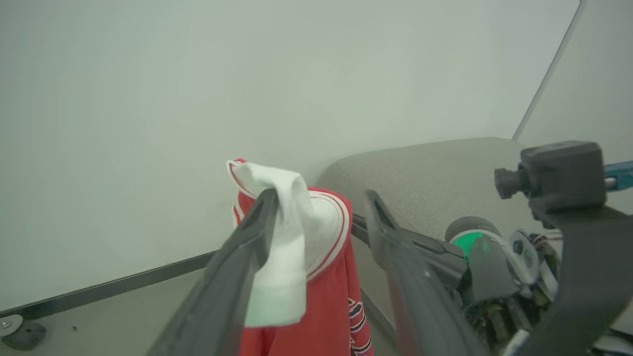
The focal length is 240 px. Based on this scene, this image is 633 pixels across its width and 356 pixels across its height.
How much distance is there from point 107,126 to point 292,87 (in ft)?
1.231

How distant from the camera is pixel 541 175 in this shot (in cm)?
13.2

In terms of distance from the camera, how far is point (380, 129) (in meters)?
0.801

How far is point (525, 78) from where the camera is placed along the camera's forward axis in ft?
3.338

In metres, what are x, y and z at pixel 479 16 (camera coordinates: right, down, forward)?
(0.526, -0.561, 0.753)

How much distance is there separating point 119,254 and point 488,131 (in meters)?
1.526

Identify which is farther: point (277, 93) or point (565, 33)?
point (565, 33)

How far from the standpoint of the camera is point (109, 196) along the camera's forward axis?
18.36 inches

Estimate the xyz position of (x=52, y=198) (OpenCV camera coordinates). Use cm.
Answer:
(-48.9, 2.0, 41.4)

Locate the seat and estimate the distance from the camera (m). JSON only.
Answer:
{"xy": [434, 172], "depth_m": 0.650}

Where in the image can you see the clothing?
(326, 306)

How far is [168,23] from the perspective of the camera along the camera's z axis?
0.390m

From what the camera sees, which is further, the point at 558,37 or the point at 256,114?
the point at 558,37

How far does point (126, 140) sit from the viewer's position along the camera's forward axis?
0.439 m

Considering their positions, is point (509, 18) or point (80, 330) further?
point (509, 18)

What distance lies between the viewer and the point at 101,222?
481 mm

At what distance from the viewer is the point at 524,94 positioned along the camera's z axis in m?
1.064

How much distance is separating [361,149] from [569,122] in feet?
2.884

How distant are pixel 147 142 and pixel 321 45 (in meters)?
0.430
